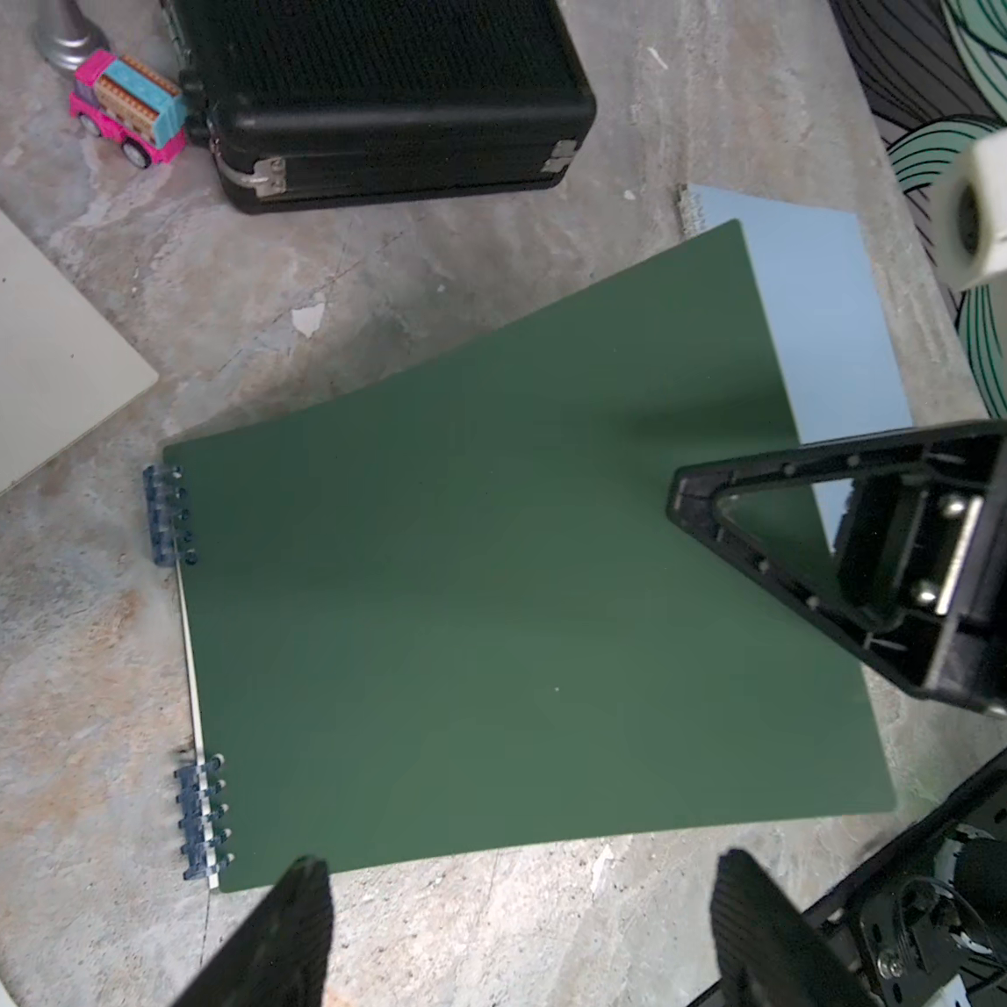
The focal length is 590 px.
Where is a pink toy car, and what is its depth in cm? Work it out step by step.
Location: (125, 104)
Edges: (109, 138), (156, 73)
Size in pixels = √((156 - 109)² + (138 - 73)²) = 80 px
Real size ≈ 3.8 cm
Distance from the camera = focal length · real size / size in pixels = 590 · 3.8 / 80 = 28.0 cm
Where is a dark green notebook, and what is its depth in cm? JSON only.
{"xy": [483, 664], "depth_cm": 21.4}
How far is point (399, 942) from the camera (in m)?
0.28
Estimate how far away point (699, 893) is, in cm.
33.9
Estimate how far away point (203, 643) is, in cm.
26.5
